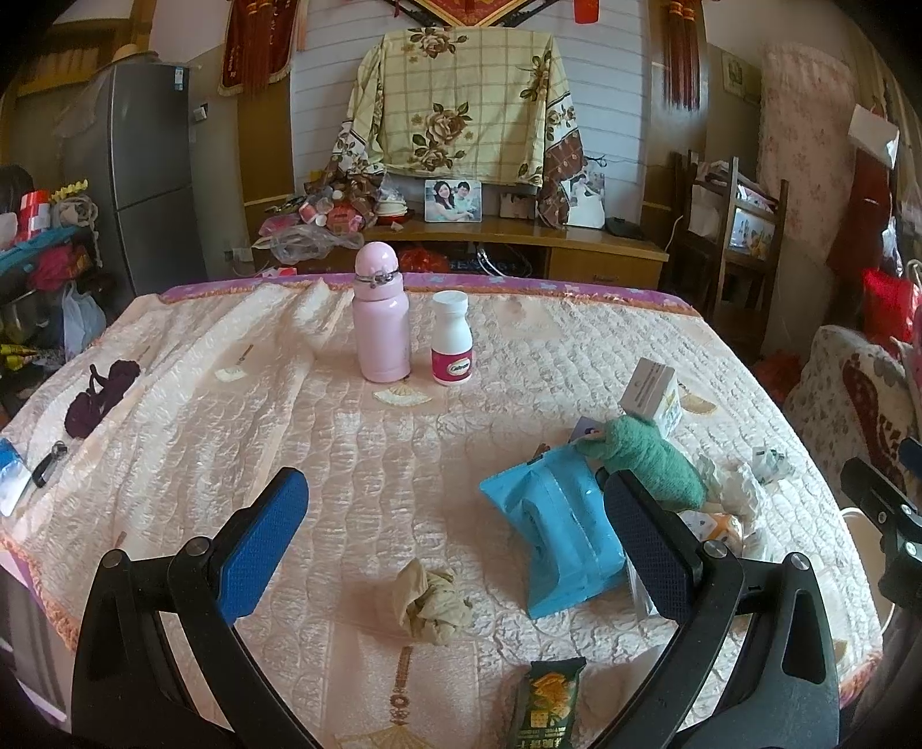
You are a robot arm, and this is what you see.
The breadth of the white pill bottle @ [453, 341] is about 4.5 centimeters.
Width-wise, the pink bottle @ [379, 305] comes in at 6.1 centimeters.
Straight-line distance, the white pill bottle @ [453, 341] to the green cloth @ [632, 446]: 22.3 centimeters.
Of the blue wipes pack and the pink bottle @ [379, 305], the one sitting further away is the pink bottle.
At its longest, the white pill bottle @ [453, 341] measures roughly 10.9 centimeters.
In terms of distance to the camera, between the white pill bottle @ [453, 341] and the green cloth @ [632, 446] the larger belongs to the white pill bottle.
